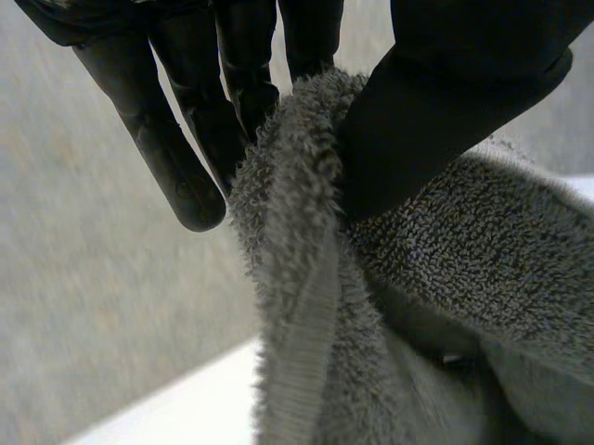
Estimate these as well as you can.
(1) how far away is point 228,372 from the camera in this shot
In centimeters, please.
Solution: 58.7 centimeters
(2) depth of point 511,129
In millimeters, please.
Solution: 840 millimeters
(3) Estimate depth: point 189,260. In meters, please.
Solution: 0.614 meters
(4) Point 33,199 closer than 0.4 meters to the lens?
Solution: no
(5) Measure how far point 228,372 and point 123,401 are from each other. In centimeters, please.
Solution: 17.7 centimeters
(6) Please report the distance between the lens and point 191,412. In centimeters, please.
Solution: 53.0 centimeters
